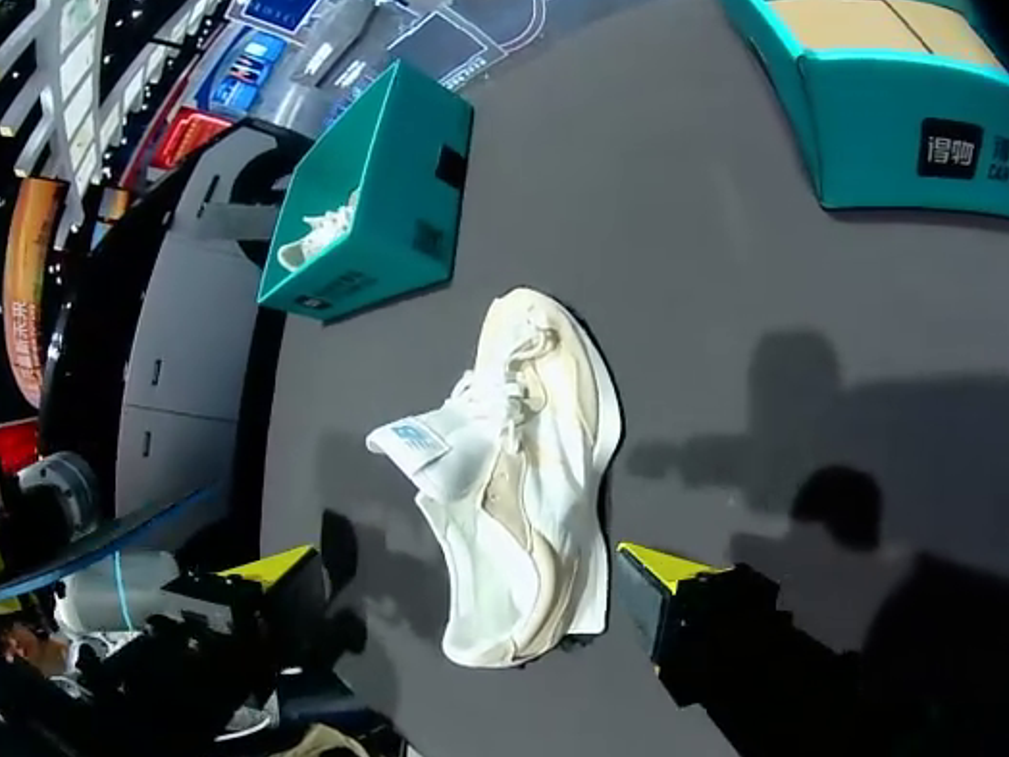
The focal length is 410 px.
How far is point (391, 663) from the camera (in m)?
0.459
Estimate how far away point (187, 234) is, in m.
1.937
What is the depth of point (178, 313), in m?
1.953
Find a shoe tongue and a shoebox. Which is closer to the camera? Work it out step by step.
Shoe tongue: pixel (441, 449), depth: about 23.1 cm
Shoebox: pixel (393, 155), depth: about 39.8 cm
Depths: 23.1 < 39.8
Answer: shoe tongue
